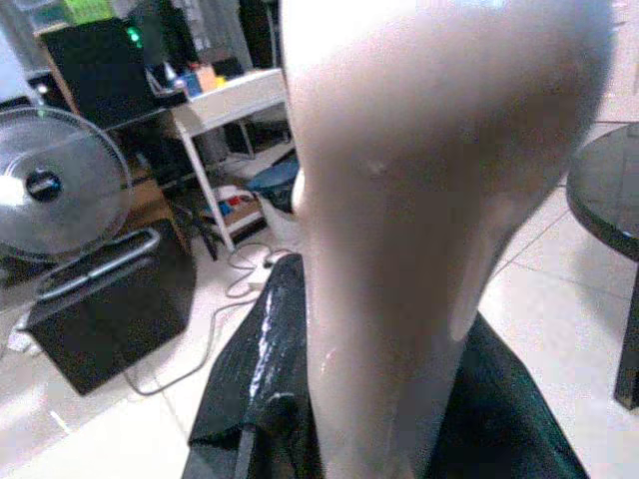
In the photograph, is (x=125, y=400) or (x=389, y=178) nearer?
(x=389, y=178)

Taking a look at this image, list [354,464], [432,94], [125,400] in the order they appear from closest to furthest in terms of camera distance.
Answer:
[432,94] → [354,464] → [125,400]

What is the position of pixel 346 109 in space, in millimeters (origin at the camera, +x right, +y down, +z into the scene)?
(3, -14, 44)

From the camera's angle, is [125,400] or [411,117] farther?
[125,400]

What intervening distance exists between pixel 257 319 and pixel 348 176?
3.0 cm

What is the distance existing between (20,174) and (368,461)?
130.2 cm

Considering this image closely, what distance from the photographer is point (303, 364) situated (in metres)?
0.058

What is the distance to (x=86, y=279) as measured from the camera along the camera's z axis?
113.5 centimetres

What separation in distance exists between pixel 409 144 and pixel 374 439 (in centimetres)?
3.9

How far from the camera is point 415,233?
46 millimetres

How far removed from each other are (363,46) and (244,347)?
4.4 centimetres

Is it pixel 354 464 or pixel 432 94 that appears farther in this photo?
pixel 354 464

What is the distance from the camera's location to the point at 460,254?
4.8 centimetres

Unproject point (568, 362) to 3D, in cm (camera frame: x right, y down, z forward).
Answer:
(55.0, 27.4, 90.1)

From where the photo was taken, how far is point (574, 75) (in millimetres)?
45

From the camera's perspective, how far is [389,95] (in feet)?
0.140

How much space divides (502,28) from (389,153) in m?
0.018

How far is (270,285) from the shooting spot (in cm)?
6.9

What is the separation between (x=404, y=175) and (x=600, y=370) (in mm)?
1054

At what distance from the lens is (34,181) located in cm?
106.7

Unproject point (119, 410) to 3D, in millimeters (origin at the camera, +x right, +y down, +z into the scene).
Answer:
(-546, 457, 1082)

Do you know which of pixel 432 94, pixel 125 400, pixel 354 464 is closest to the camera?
pixel 432 94

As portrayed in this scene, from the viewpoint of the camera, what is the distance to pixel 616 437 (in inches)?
30.53
